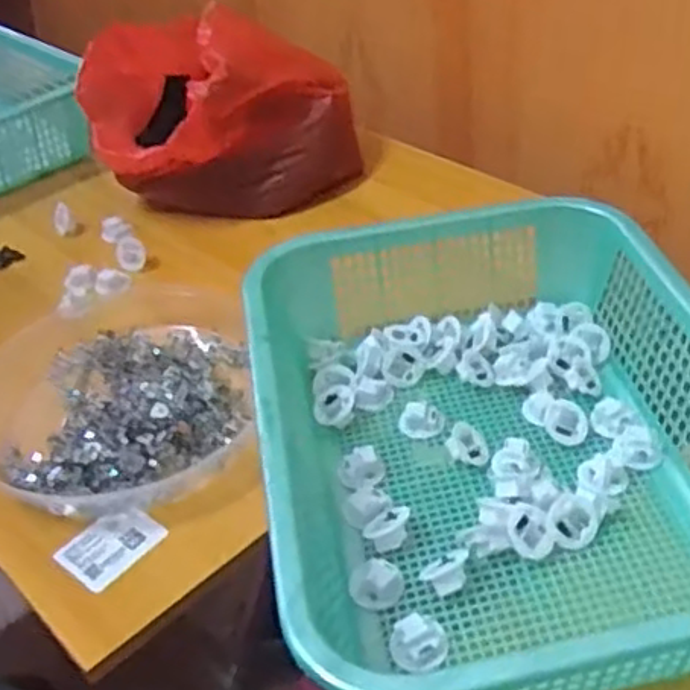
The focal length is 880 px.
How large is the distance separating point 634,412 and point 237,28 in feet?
1.854

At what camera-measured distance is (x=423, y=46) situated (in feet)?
3.628

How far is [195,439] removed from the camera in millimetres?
668

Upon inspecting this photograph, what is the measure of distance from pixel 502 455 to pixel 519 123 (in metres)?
0.542

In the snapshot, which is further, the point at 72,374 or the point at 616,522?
the point at 72,374

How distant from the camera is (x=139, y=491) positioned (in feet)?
2.059

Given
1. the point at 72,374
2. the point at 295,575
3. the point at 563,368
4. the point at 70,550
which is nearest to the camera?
the point at 295,575

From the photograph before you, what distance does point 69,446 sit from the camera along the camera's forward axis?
674mm

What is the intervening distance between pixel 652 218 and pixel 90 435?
60.8cm

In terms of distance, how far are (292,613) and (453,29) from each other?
80.7 cm

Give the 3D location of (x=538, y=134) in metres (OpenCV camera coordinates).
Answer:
(0.227, -0.246, 1.006)

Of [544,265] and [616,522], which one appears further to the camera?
[544,265]

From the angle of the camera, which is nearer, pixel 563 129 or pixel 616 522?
pixel 616 522

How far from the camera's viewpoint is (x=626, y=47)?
85.0 cm

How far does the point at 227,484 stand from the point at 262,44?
19.41 inches

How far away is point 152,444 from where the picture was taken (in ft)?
2.176

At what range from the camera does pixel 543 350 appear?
27.11 inches

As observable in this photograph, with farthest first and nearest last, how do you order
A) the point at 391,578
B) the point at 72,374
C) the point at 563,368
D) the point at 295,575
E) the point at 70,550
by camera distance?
the point at 72,374 → the point at 563,368 → the point at 70,550 → the point at 391,578 → the point at 295,575

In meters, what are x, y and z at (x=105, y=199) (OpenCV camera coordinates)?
(-0.278, -0.170, 1.034)

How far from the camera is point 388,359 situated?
69.1cm

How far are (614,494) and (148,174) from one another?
1.788 ft

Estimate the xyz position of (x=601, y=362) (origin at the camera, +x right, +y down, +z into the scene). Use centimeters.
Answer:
(19.8, 1.3, 67.1)

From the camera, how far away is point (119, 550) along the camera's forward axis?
60.5cm
